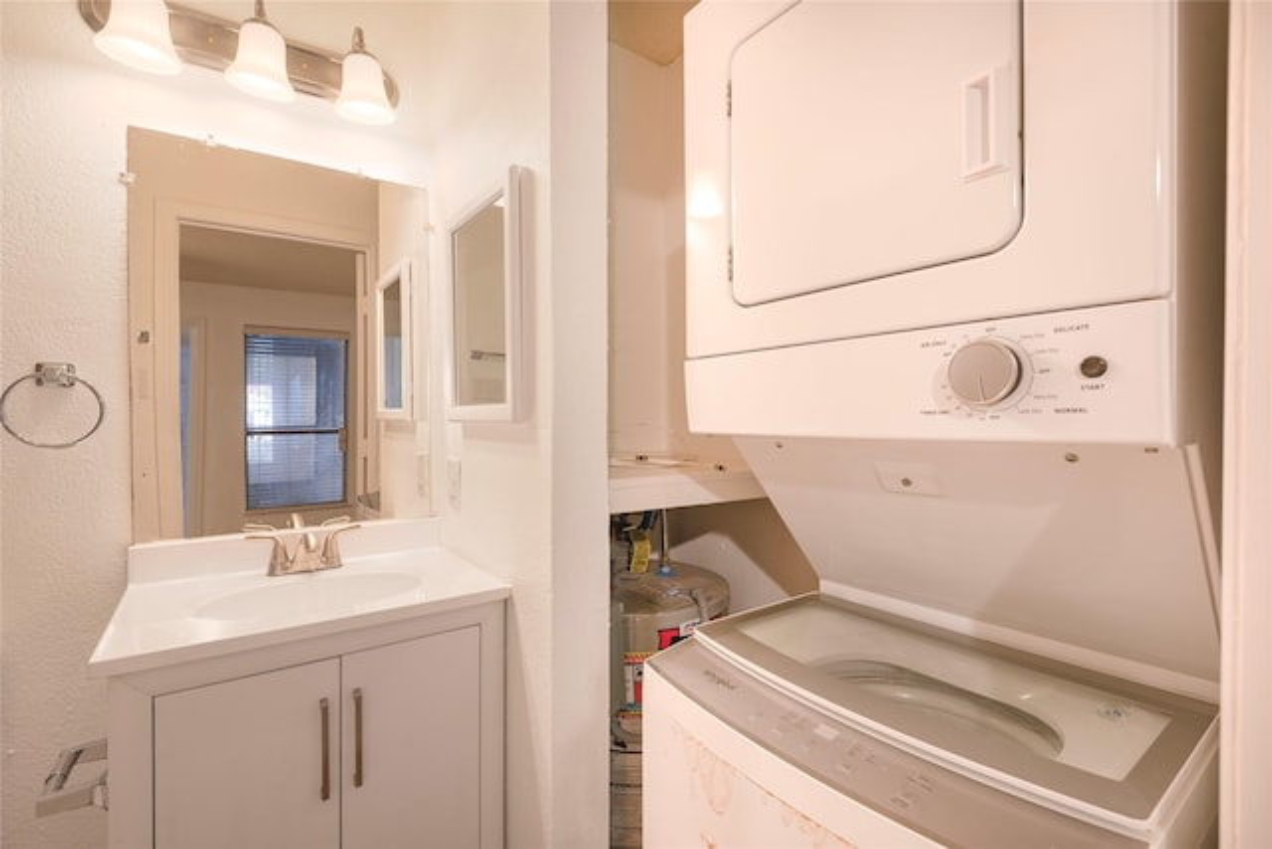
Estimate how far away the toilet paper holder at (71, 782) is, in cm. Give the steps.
Opposite edges: (104, 739), (37, 816)
Physical span ≈ 21.9 cm
Span in the image = √((104 - 37)² + (816 - 739)²) = 102 px
Focal length ≈ 590 px
Depth = focal length · physical span / span in the image = 590 · 21.9 / 102 = 126.7 cm
